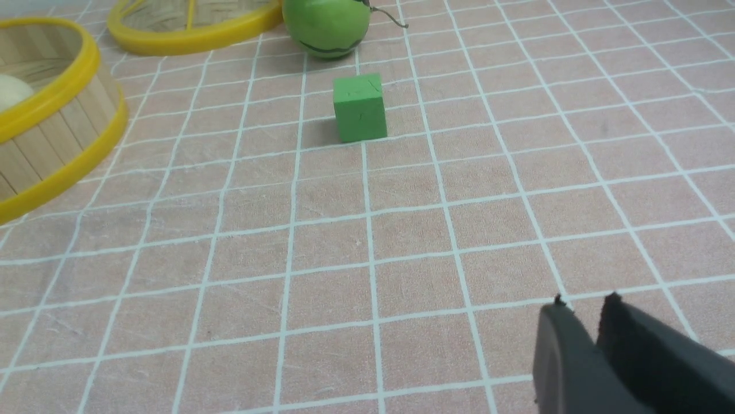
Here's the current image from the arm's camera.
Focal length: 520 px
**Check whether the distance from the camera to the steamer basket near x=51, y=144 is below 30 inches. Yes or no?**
Yes.

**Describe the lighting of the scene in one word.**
Dim

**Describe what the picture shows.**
A small green block sits on a pinkish surface with a pale grid, with a rounded green object and yellow-rimmed round containers behind it and dark gripper tips at the lower right.

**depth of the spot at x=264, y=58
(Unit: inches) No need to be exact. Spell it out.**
Twenty inches.

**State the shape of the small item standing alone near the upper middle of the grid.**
A cube-like block

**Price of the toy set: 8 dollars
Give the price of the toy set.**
The toy set costs 8 dollars.

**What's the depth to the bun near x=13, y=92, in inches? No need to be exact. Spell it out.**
Fifteen inches.

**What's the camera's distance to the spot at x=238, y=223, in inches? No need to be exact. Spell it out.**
Thirteen inches.

